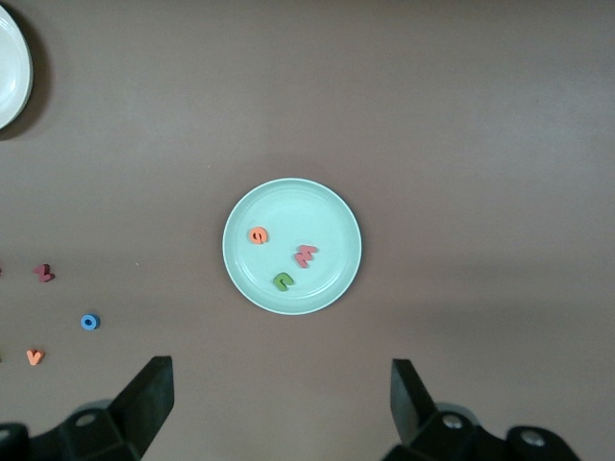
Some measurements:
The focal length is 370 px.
the blue plate at column 300, row 211_width - 19.7 cm
the blue plate at column 300, row 211 observed depth - 54.2 cm
